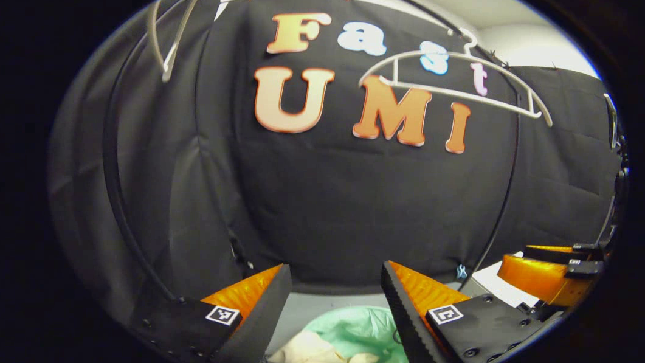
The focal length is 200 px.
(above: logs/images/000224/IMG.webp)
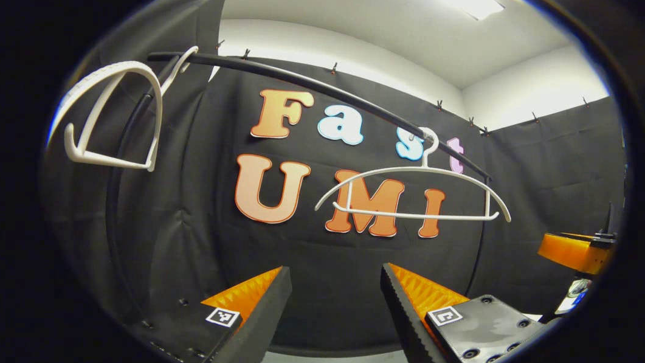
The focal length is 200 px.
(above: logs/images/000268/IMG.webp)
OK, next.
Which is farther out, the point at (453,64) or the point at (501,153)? The point at (453,64).
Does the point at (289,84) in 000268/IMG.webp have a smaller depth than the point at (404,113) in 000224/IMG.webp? No.
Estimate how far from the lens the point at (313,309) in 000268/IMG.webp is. Around 72.0 cm.
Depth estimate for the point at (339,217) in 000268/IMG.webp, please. Around 83.1 cm.
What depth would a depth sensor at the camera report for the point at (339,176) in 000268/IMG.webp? Around 88.0 cm.
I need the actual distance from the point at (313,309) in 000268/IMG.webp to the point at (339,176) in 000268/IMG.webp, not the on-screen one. Around 73.0 cm.
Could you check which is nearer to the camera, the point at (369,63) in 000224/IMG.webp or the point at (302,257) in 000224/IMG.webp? The point at (369,63) in 000224/IMG.webp.
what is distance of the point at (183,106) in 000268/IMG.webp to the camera Around 71.7 cm.
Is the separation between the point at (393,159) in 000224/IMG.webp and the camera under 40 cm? No.
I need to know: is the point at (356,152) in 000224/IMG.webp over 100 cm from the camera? No.
